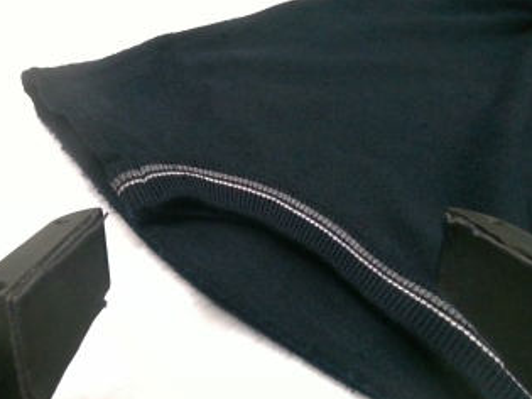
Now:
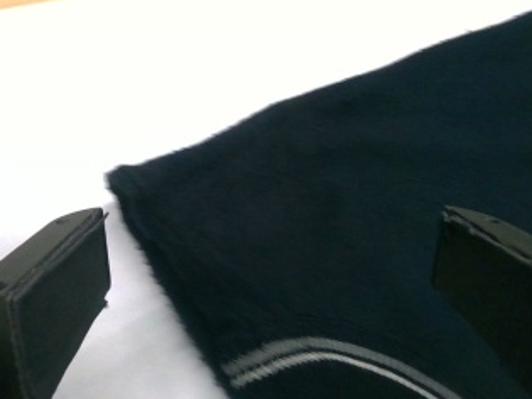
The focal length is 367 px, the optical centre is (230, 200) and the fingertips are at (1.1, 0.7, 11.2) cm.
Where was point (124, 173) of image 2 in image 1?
[38, 73]
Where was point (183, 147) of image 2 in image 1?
[88, 60]
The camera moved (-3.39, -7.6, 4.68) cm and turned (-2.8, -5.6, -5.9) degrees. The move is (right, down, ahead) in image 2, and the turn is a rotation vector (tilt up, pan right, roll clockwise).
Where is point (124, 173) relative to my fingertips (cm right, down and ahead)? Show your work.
In image 1: (38, 73)
Lens distortion: small
With the camera's turn undone = (38, 73) rotated by (2.8, 5.6, 5.9) degrees = (93, 42)
Parallax in y = 42 - 173 = -131 px
Pixels from centre = 42 - 200 = -158 px
Depth = (focal length * move down - pixels from centre * move ahead) / parallax = (367 * (-7.6) - (-158) * 4.68) / (-131) = (-2789.2 - (-739.44)) / (-131) = -2049.76 / (-131) = 15.6 cm
Right of the camera = (x - centre x) * depth / focal length = (124 - 230) * 15.6 / 367 = -4.5 cm
Down from the camera = (y - centre y) * depth / focal length = (173 - 200) * 15.6 / 367 = -1.1 cm
Offset = (right, down, depth) - fingertips = (-4.5, -1.1, 15.6) - (1.1, 0.7, 11.2) = (-5.6, -1.8, 4.4) cm
Would the fingertips close on that exact spot? no
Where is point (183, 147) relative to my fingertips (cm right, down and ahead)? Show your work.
In image 1: (88, 60)
Lens distortion: small
With the camera's turn undone = (88, 60) rotated by (2.8, 5.6, 5.9) degrees = (141, 32)
Parallax in y = 32 - 147 = -115 px
Pixels from centre = 32 - 200 = -168 px
Depth = (focal length * move down - pixels from centre * move ahead) / parallax = (367 * (-7.6) - (-168) * 4.68) / (-115) = (-2789.2 - (-786.24)) / (-115) = -2002.96 / (-115) = 17.4 cm
Right of the camera = (x - centre x) * depth / focal length = (183 - 230) * 17.4 / 367 = -2.2 cm
Down from the camera = (y - centre y) * depth / focal length = (147 - 200) * 17.4 / 367 = -2.5 cm
Offset = (right, down, depth) - fingertips = (-2.2, -2.5, 17.4) - (1.1, 0.7, 11.2) = (-3.3, -3.2, 6.2) cm
Would the fingertips close on that exact spot? no
